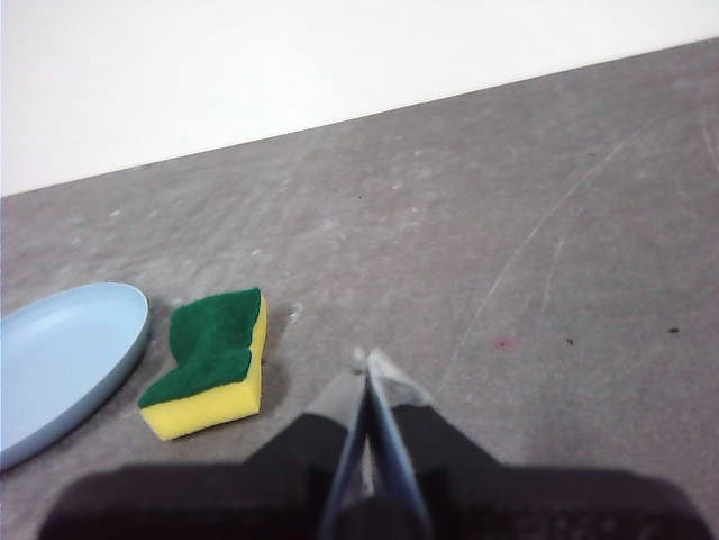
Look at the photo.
> Would lining up on the cloth at (211, 362) mean heading right? (yes/no)
No
> What forward advance puts the fingertips level with the plate at (62, 365)?
Depth-wise, along the approach, the plate at (62, 365) lies in front of the fingers by 23.4 centimetres.
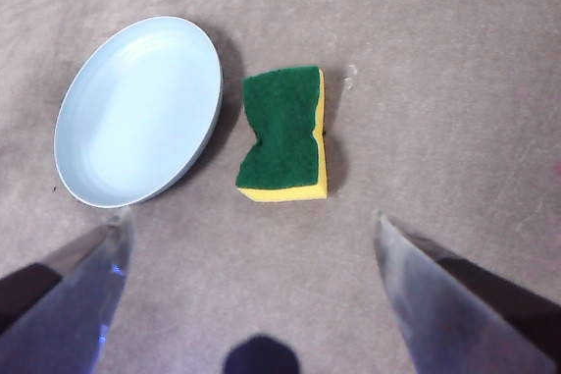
> Would lining up on the sponge at (285, 133) mean heading right? (yes/no)
Yes
> What forward advance puts the fingertips level with the plate at (137, 124)?
Depth-wise, along the approach, the plate at (137, 124) lies in front of the fingers by 30.7 centimetres.
